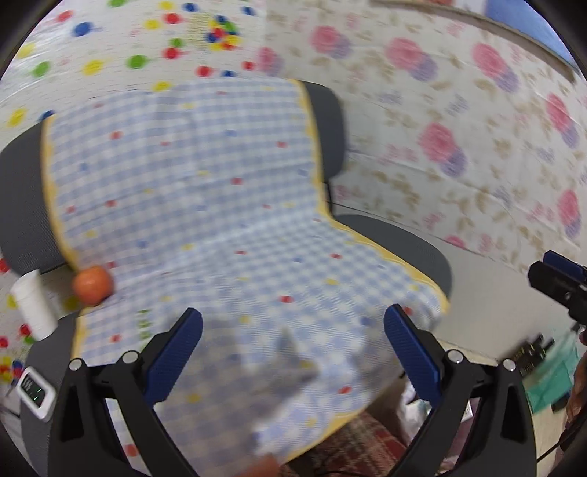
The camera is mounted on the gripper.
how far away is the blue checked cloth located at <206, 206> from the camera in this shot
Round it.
approximately 41 cm
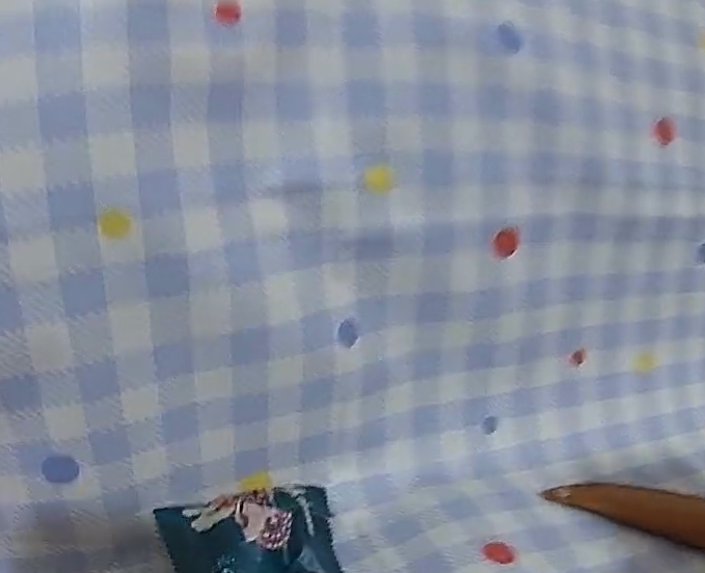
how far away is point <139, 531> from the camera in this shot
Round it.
approximately 25 cm
